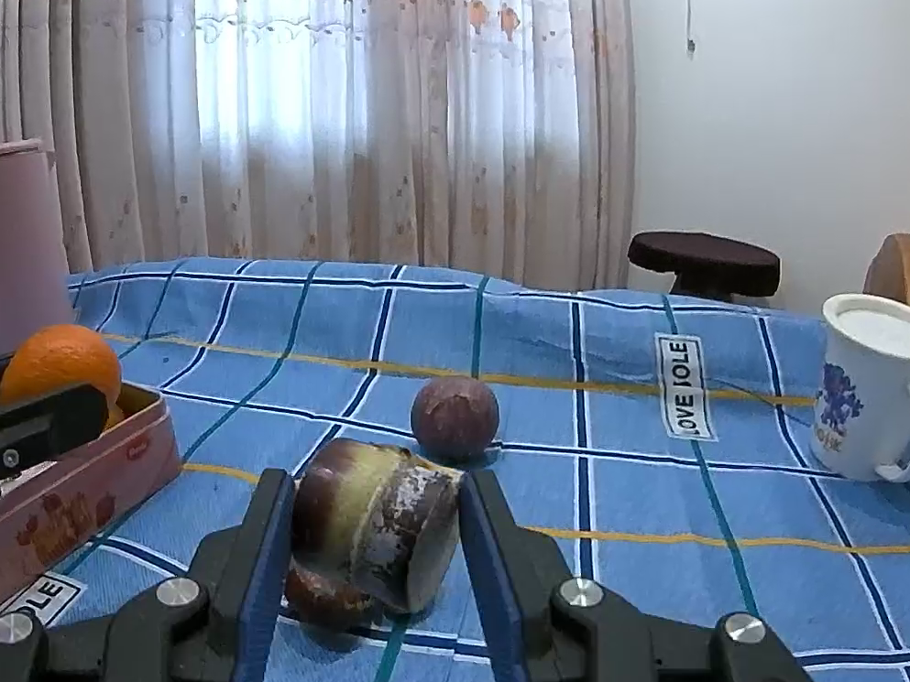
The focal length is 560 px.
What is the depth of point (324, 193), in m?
1.423
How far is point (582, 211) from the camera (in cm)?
209.6
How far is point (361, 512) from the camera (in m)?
0.108
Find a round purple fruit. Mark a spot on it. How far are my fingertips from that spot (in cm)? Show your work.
Where the fingertips would meet: at (376, 494), depth ~ 12.9 cm
Round purple fruit: at (455, 416), depth ~ 30.1 cm
Forward = object depth - fingertip depth = 30.1 - 12.9 = 17.2 cm
Right of the fingertips ~ 4.4 cm
Down from the fingertips ~ 0.5 cm
Total distance = sqrt(forward**2 + right**2 + down**2) = sqrt(17.2**2 + 4.4**2 + 0.5**2) = 17.8 cm
